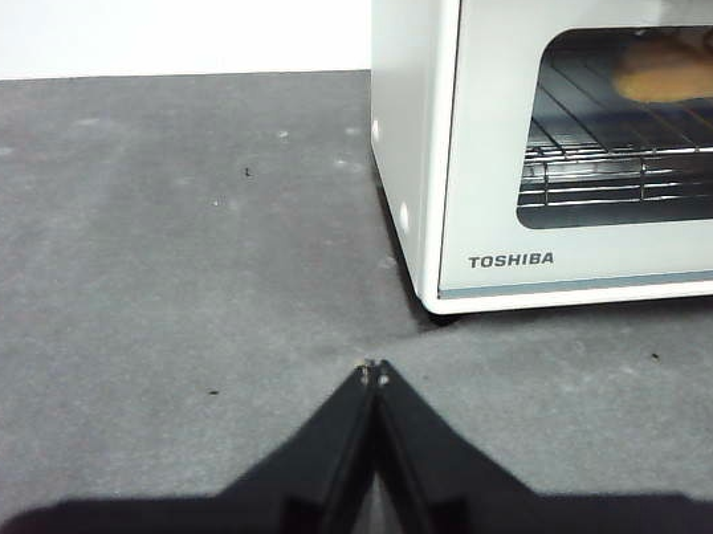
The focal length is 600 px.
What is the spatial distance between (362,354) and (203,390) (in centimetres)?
7.8

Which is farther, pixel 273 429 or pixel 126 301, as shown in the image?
pixel 126 301

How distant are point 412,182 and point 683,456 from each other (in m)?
0.165

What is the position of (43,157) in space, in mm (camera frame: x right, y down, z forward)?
(-260, -92, 509)

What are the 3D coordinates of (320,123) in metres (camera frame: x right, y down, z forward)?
(-0.034, -0.135, 0.566)

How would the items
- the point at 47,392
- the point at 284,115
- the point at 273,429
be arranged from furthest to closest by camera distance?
the point at 284,115
the point at 47,392
the point at 273,429

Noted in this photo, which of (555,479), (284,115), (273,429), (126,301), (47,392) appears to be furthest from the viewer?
(284,115)

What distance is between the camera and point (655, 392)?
0.278 meters

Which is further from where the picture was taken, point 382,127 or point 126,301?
point 382,127

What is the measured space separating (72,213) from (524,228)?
0.319 m

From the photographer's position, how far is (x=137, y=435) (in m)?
0.266

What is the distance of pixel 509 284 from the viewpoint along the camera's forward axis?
0.938 feet

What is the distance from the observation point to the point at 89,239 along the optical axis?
400 mm

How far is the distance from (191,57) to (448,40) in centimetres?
54.1

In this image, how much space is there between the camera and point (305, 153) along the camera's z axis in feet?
1.685

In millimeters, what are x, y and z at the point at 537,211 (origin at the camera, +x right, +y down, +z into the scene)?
(80, -25, 264)

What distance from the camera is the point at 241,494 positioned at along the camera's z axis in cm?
7.8

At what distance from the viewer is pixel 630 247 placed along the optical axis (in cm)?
28.1

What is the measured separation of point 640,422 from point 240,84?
1.799 feet

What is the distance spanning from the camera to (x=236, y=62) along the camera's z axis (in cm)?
69.3

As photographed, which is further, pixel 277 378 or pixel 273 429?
pixel 277 378

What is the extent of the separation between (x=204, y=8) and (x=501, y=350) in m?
0.535

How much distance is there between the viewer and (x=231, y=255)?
1.253ft
